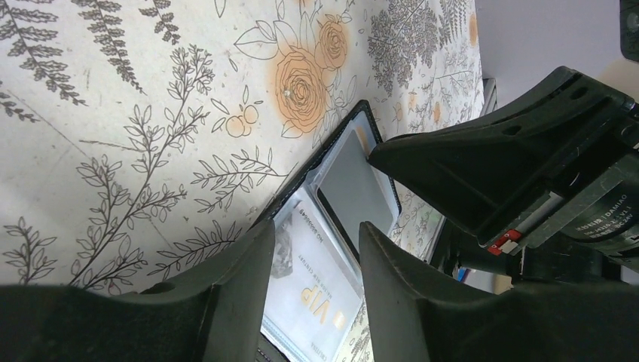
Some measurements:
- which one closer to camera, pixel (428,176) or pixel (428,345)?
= pixel (428,345)
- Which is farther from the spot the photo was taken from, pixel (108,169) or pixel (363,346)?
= pixel (363,346)
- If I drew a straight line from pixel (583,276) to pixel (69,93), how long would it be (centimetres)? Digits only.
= 38
